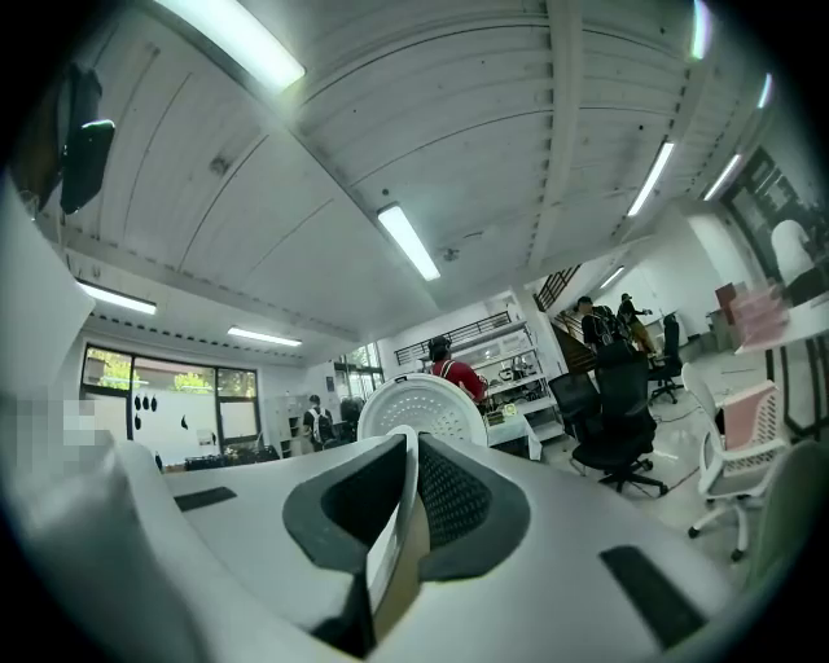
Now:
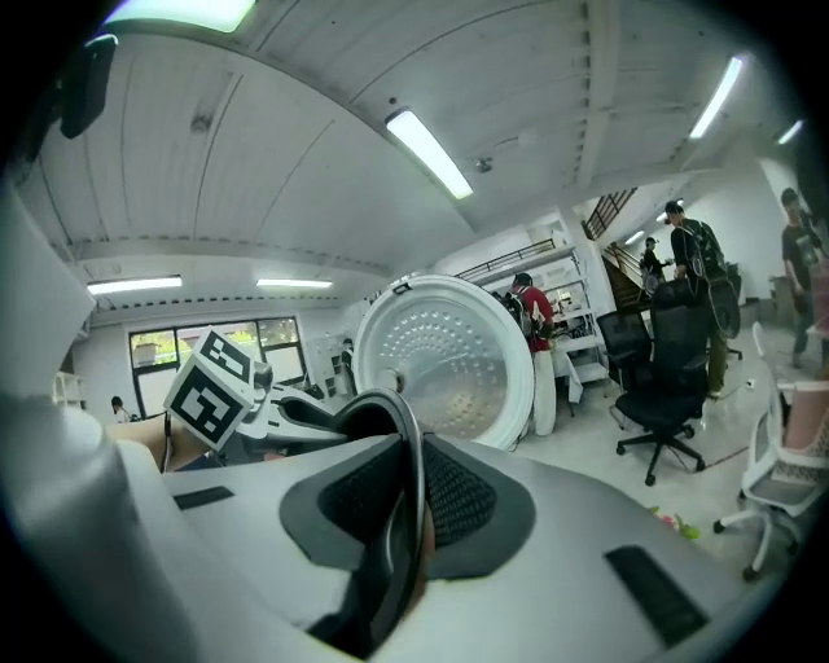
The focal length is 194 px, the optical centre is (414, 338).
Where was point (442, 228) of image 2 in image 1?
[410, 303]
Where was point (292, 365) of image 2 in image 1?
[245, 422]
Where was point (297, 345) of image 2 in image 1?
[254, 400]
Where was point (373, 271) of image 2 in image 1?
[342, 335]
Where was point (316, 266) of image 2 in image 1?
[289, 324]
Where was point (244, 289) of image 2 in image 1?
[212, 333]
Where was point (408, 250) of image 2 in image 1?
[378, 319]
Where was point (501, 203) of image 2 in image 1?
[464, 284]
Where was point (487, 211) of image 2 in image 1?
[451, 291]
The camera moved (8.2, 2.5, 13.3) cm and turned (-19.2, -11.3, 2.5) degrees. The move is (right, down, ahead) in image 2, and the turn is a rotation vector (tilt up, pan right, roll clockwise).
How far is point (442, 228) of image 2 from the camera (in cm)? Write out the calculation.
In image 1: (410, 303)
Lens distortion: too large to triangulate
Depth ≈ 292.8 cm
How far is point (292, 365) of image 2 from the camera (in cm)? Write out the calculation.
In image 1: (245, 422)
Lens distortion: too large to triangulate
Depth ≈ 403.6 cm
